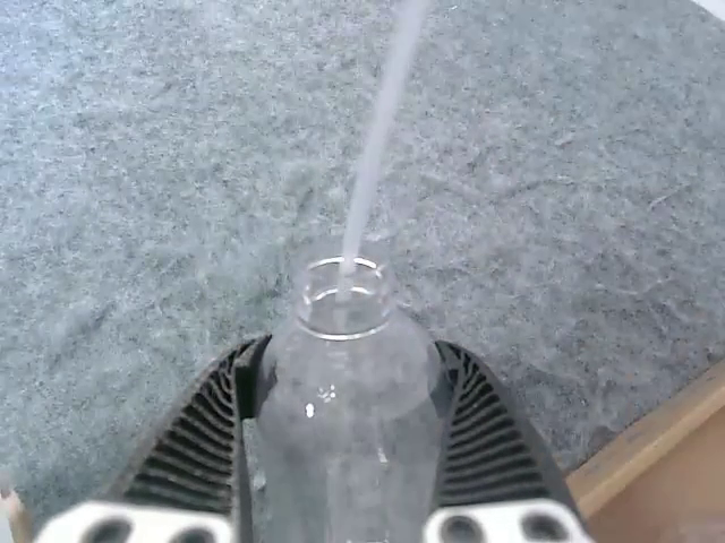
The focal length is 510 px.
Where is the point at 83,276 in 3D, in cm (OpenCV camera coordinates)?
(-13.9, 0.2, 24.6)

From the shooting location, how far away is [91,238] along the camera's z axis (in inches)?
10.09

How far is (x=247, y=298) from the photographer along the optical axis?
0.249 meters

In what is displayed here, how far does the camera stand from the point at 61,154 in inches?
11.04

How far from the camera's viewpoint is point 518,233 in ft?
0.947

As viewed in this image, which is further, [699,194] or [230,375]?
[699,194]

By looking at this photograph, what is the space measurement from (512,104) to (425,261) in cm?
14.6

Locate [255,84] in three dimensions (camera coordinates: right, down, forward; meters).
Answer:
(-0.075, -0.120, 0.326)

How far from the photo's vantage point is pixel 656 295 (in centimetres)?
27.7

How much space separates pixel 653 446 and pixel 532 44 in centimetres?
30.4

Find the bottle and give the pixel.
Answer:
(339,419)

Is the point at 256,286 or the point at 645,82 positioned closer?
the point at 256,286

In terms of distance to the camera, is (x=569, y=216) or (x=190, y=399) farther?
(x=569, y=216)

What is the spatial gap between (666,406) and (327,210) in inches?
7.68

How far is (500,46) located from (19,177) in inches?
12.59

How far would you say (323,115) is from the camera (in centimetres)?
31.9

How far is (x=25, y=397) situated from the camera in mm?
216

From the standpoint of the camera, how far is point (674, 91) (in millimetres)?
371
